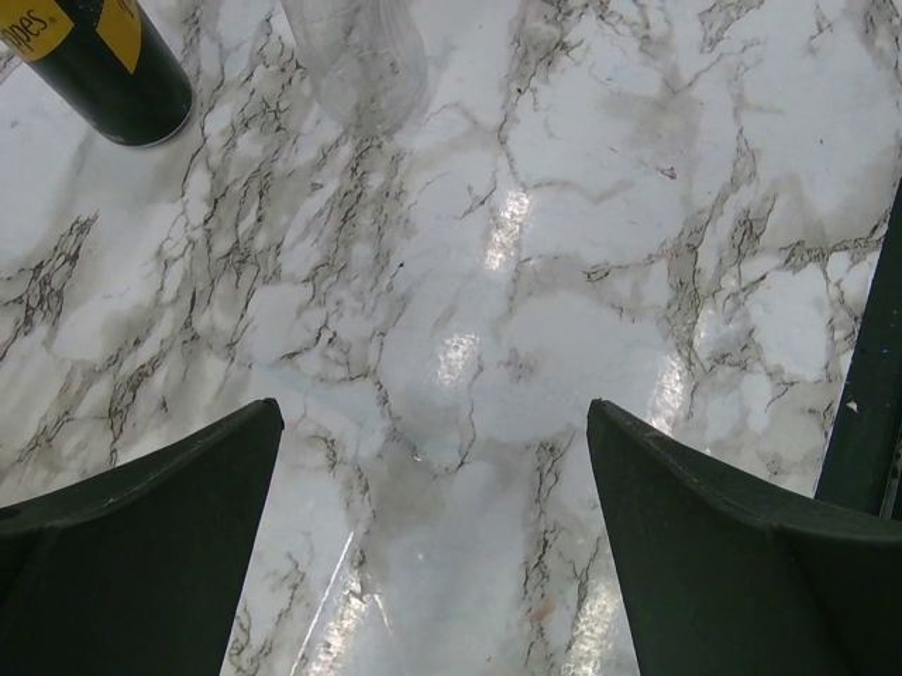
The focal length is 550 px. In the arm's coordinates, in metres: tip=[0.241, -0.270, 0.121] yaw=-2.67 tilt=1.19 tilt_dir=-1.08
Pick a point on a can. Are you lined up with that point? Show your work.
Can: pixel (102, 73)
Going straight down, the gripper lands at: (452, 458)
Offset right in the image ≈ -0.154 m
Offset up in the image ≈ 0.163 m
Image right, in the arm's axes = (cos(yaw), sin(yaw)) = (cos(-2.67), sin(-2.67)) = (-0.891, -0.454)
Image up, in the arm's axes = (-sin(yaw), cos(yaw)) = (0.454, -0.891)
Move = offset right × image right + offset up × image up = -0.154 × (-0.891, -0.454) + 0.163 × (0.454, -0.891) = (0.211, -0.075) m
Goal = tip + move = (0.241, -0.270) + (0.211, -0.075) = (0.452, -0.345) m
Distance to move = √(0.211² + (-0.075)²) = 0.224 m
Lined up (within 0.02 m)? 0.224 ≥ 0.02, so no
